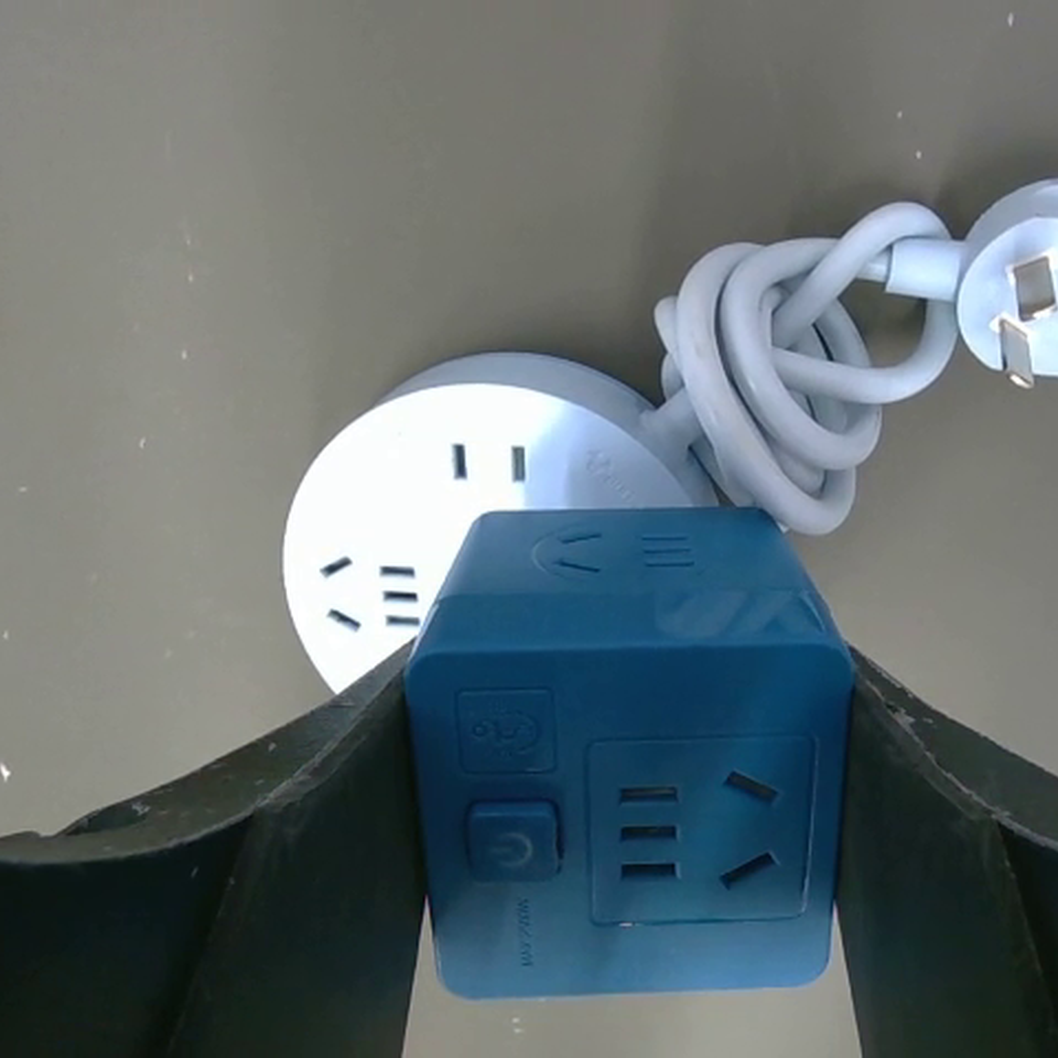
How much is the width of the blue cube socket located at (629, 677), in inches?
2.2

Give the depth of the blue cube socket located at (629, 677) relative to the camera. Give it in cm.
10.8

